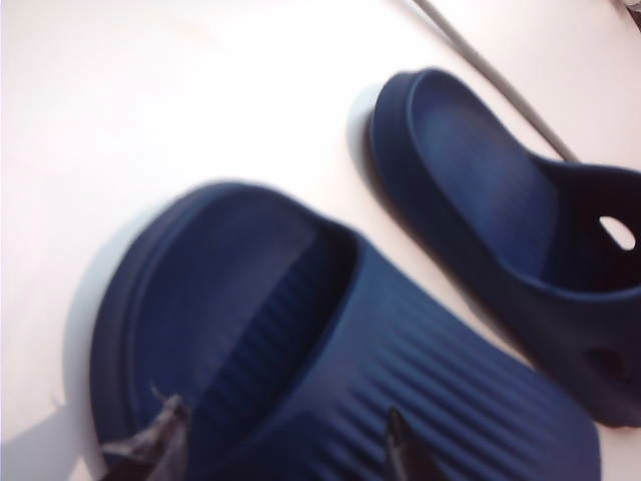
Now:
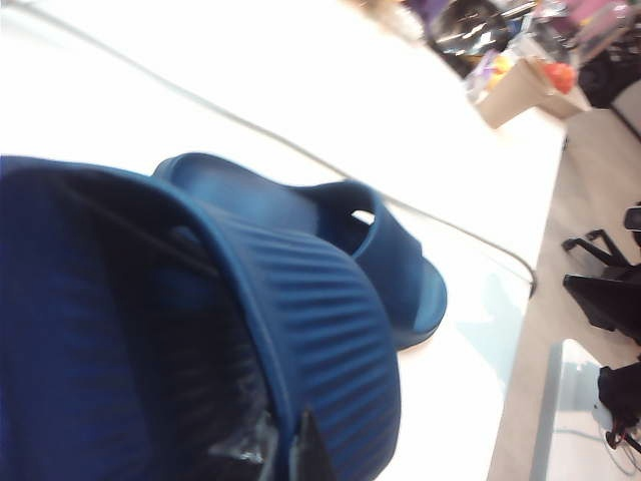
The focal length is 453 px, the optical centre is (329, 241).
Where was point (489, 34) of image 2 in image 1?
out of view
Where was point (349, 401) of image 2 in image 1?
moved
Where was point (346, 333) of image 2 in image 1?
moved
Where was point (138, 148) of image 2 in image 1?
[353, 57]
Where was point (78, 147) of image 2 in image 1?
[288, 36]
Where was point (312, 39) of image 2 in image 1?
out of view
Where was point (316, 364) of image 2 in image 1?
moved
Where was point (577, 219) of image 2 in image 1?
out of view
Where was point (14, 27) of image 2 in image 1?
out of view
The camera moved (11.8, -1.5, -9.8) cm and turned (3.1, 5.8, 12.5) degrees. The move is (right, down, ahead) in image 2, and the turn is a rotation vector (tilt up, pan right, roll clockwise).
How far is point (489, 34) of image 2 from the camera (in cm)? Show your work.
In image 1: out of view, so can't triangulate
Depth by eye: about 81.1 cm
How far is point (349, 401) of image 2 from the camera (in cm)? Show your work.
In image 1: it moved, so can't triangulate
Depth by eye: about 12.3 cm
